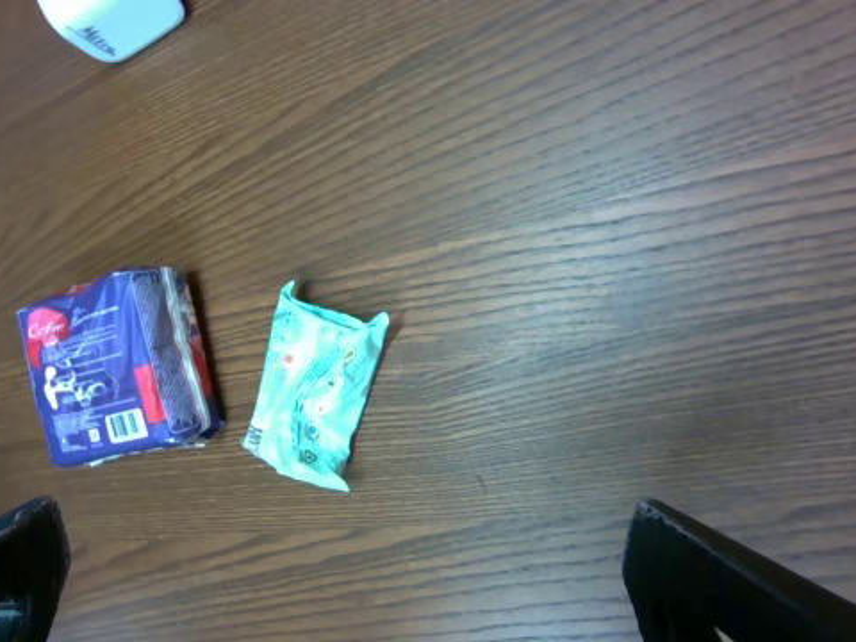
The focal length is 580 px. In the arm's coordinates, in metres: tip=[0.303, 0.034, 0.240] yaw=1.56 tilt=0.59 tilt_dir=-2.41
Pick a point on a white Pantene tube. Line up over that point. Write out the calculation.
White Pantene tube: at (111, 27)
Where the gripper would land: (530, 380)
Error right in the picture ≈ -0.290 m
Error up in the picture ≈ 0.246 m
Picture right, in the arm's axes = (cos(yaw), sin(yaw)) = (cos(1.56), sin(1.56)) = (0.011, 1.000)
Picture up, in the arm's axes = (-sin(yaw), cos(yaw)) = (-1.000, 0.011)
Move = error right × picture right + error up × picture up = -0.290 × (0.011, 1.000) + 0.246 × (-1.000, 0.011) = (-0.249, -0.287) m
Goal = tip + move = (0.303, 0.034) + (-0.249, -0.287) = (0.054, -0.253) m
Distance to move = √((-0.249)² + (-0.287)²) = 0.380 m
Lined up to begin with (within 0.02 m)? 0.380 ≥ 0.02, so no
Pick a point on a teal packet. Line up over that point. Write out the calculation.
Teal packet: at (325, 346)
Where the gripper would land: (530, 380)
Error right in the picture ≈ -0.115 m
Error up in the picture ≈ 0.018 m
Picture right, in the arm's axes = (cos(yaw), sin(yaw)) = (cos(1.56), sin(1.56)) = (0.011, 1.000)
Picture up, in the arm's axes = (-sin(yaw), cos(yaw)) = (-1.000, 0.011)
Move = error right × picture right + error up × picture up = -0.115 × (0.011, 1.000) + 0.018 × (-1.000, 0.011) = (-0.019, -0.115) m
Goal = tip + move = (0.303, 0.034) + (-0.019, -0.115) = (0.284, -0.081) m
Distance to move = √((-0.019)² + (-0.115)²) = 0.117 m
Lined up to begin with (within 0.02 m)? 0.117 ≥ 0.02, so no
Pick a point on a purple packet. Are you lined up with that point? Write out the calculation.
Purple packet: at (111, 332)
Where the gripper would land: (530, 380)
Error right in the picture ≈ -0.258 m
Error up in the picture ≈ 0.025 m
Picture right, in the arm's axes = (cos(yaw), sin(yaw)) = (cos(1.56), sin(1.56)) = (0.011, 1.000)
Picture up, in the arm's axes = (-sin(yaw), cos(yaw)) = (-1.000, 0.011)
Move = error right × picture right + error up × picture up = -0.258 × (0.011, 1.000) + 0.025 × (-1.000, 0.011) = (-0.028, -0.258) m
Goal = tip + move = (0.303, 0.034) + (-0.028, -0.258) = (0.275, -0.224) m
Distance to move = √((-0.028)² + (-0.258)²) = 0.260 m
Lined up (within 0.02 m)? 0.260 ≥ 0.02, so no
